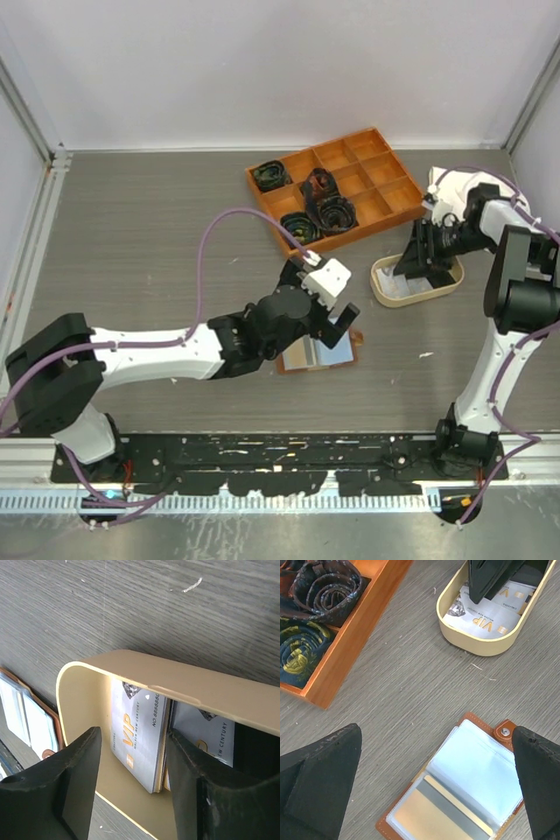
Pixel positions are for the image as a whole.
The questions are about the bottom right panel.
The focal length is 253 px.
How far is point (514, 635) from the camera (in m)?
0.28
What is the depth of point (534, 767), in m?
0.11
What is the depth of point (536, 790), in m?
0.11
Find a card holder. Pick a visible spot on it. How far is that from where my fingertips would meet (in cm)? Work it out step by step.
Where the fingertips would meet: at (436, 731), depth ~ 14.9 cm
Card holder: at (467, 784), depth ~ 25.7 cm
Forward = object depth - fingertip depth = 25.7 - 14.9 = 10.8 cm
Right of the fingertips ~ 3.0 cm
Down from the fingertips ~ 6.7 cm
Distance = sqrt(forward**2 + right**2 + down**2) = sqrt(10.8**2 + 3.0**2 + 6.7**2) = 13.1 cm
